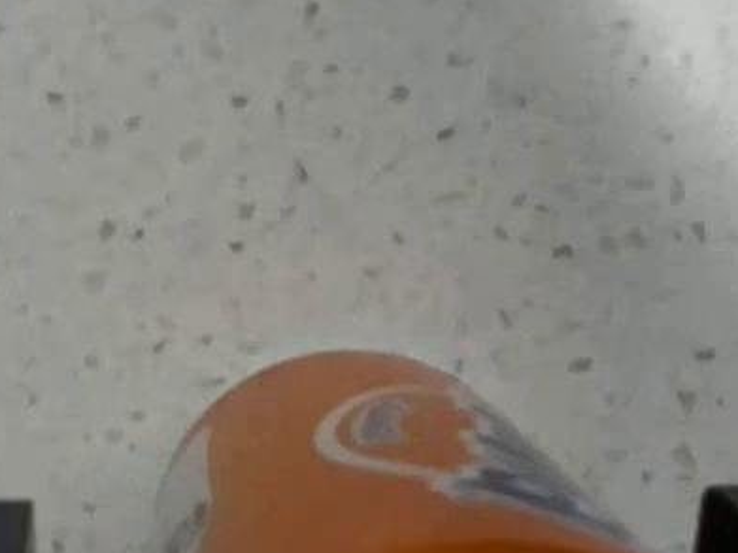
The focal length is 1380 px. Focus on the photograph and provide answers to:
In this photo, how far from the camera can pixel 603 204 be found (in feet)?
0.68

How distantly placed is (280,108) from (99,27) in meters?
0.03

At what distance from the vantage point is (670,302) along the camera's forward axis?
20.9 cm

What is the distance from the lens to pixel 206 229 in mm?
199

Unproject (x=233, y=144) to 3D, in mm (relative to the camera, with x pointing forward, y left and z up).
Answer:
(198, 20, 19)

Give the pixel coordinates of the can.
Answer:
[342, 491]

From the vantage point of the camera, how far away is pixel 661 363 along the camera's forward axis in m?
0.21

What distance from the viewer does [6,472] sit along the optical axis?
19.8 cm

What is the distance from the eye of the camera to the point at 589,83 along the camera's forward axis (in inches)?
8.04

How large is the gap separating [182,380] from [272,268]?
0.069 feet

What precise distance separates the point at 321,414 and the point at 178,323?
0.129ft

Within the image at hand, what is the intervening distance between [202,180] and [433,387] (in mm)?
46

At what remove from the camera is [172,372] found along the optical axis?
0.657 feet

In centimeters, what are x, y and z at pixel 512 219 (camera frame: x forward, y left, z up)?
(20.5, -2.0, 0.8)

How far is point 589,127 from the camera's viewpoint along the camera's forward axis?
0.20 m
